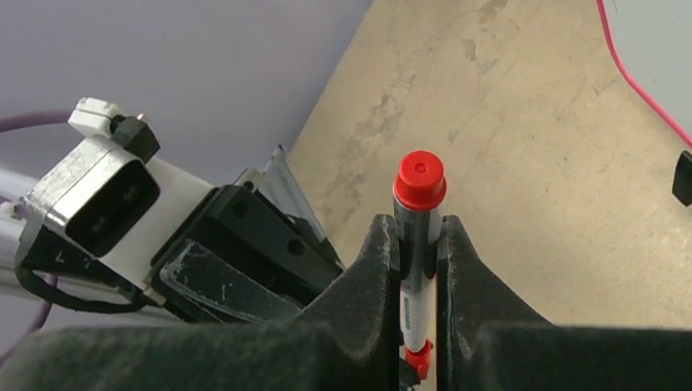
Is the surface at 72,138 farther from the camera than the surface at 171,309? (Y/N) Answer: Y
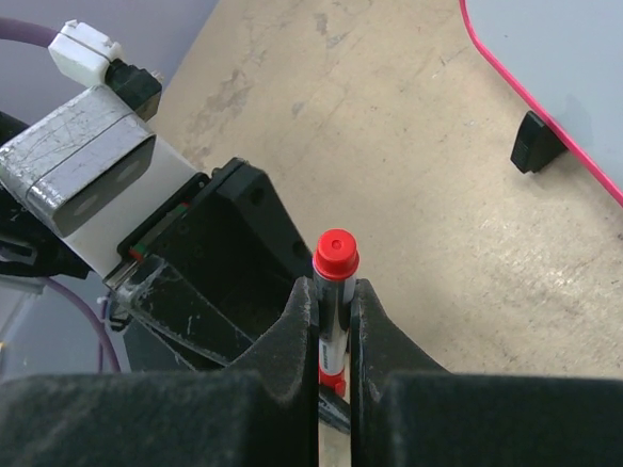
Is the surface at 8,360 farther from the camera than the surface at 496,4? (Y/N) Answer: Y
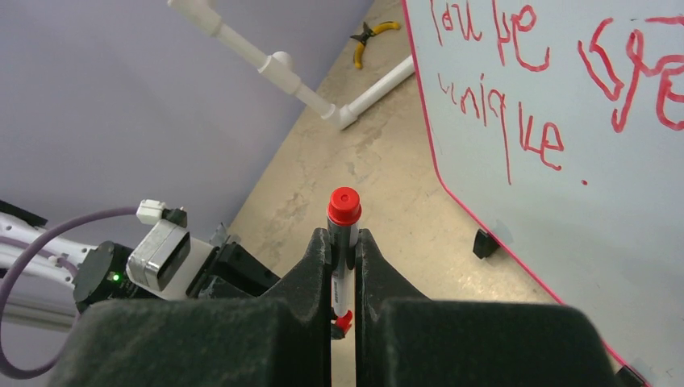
Is the surface at 444,258 farther from the camera than the surface at 520,321? (Y/N) Answer: Y
